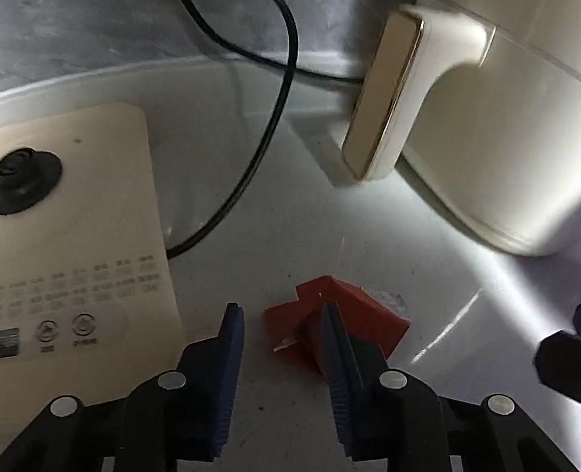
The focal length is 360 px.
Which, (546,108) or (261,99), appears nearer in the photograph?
(546,108)

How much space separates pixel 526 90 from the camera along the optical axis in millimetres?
159

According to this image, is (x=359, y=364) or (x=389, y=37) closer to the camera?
(x=359, y=364)

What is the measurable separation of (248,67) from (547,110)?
0.737 ft

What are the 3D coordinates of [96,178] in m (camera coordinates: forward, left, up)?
(0.188, 0.113, 0.033)

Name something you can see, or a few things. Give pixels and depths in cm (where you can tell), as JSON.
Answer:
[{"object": "air fryer", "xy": [545, 81], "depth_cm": 14.6}, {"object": "crumpled red carton", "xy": [349, 318]}]

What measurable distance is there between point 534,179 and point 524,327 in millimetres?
92

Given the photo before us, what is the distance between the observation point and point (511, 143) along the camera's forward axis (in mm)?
181

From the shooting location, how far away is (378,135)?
0.203 meters

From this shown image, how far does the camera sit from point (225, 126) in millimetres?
285

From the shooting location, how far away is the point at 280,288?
191mm

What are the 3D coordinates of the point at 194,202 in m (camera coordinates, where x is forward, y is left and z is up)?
(0.222, 0.060, 0.021)

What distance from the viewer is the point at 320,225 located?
225mm

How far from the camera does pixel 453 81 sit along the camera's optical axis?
20.2cm

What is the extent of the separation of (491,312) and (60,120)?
1.074 ft

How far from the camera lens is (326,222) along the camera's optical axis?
228mm

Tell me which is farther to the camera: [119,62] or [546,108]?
[119,62]

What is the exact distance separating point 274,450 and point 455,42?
0.719ft
